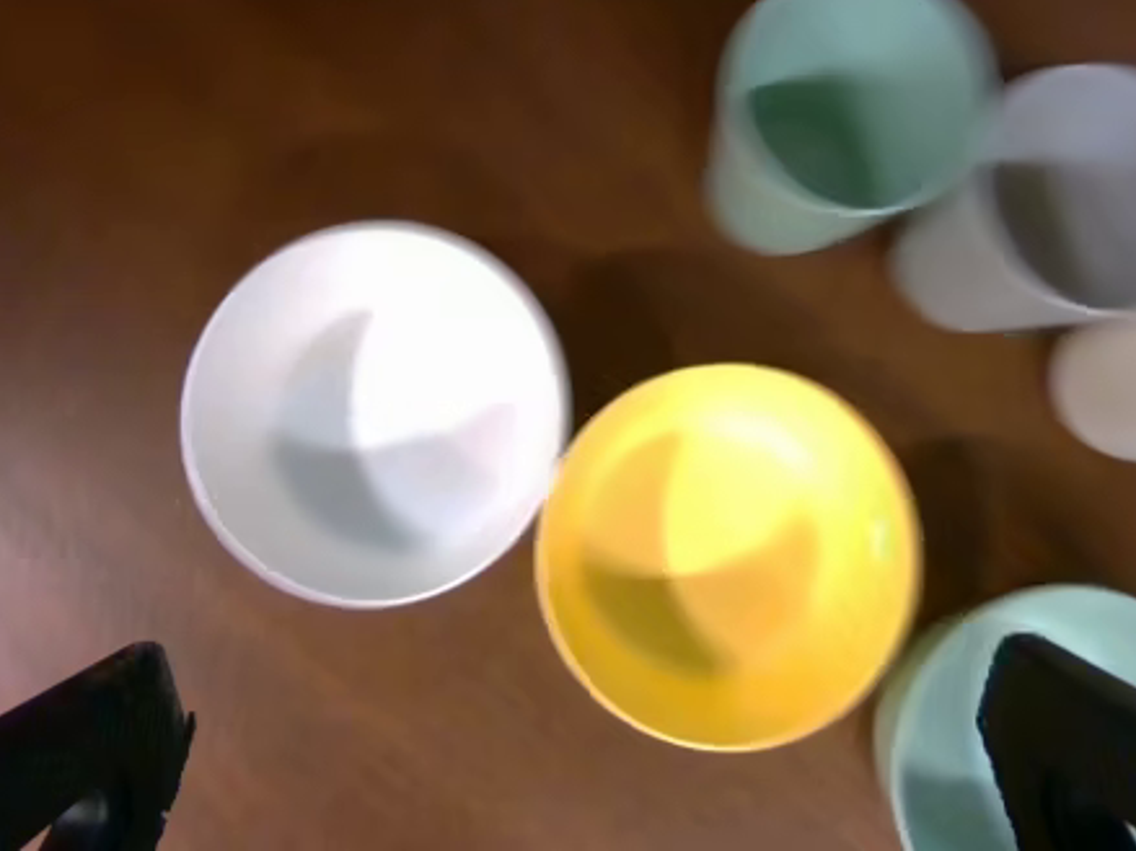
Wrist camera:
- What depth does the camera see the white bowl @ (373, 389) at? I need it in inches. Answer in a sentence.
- From where the picture was taken, the white bowl @ (373, 389) is about 12.1 inches away.
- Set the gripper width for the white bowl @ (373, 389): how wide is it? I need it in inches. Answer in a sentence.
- The estimated width of the white bowl @ (373, 389) is 4.7 inches.
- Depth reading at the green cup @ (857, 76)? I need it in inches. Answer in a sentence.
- The green cup @ (857, 76) appears at a camera distance of 11.4 inches.
